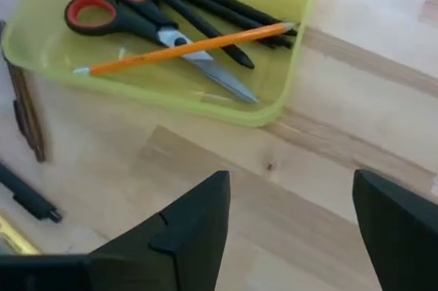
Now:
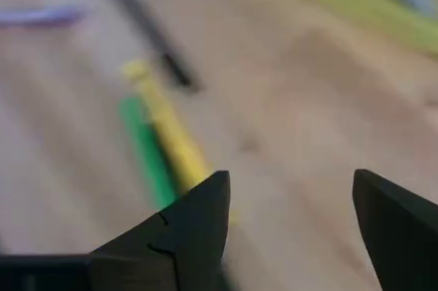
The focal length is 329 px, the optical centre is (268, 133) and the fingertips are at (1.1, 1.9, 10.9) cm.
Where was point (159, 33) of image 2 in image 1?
[9, 175]
